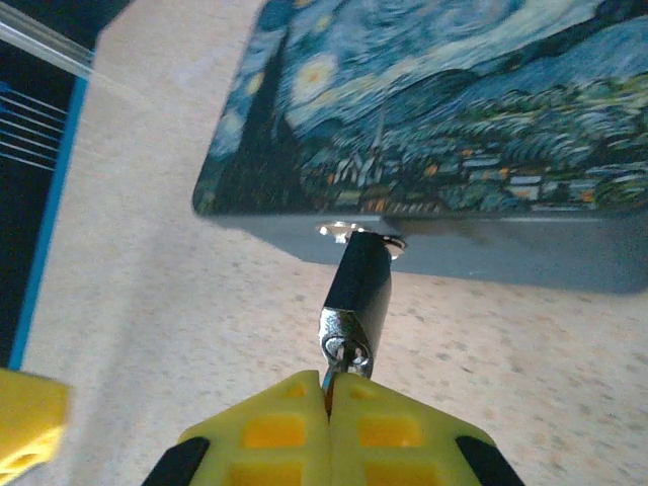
Measured from the camera, the spot at column 182, row 29 is 45 centimetres away.
Ranking the metal hasp at pixel column 339, row 231 and the small thin metal key at pixel column 343, row 358 by depth, the farther comes out as the metal hasp.
The spot at column 125, row 399 sits 36 centimetres from the camera.
The image puts the dark blue swirl-patterned rectangular tin at pixel column 456, row 123 at a depth of 11 centimetres.
The spot at column 402, row 43 appears at a camera distance of 13 centimetres.
Between the spot at column 344, row 326 and the spot at column 354, row 129, the lens is nearest to the spot at column 344, row 326.
The estimated depth of the spot at column 176, row 311 from the camera is 33 centimetres.
Looking through the camera, the spot at column 558, row 190 is about 9 centimetres away.
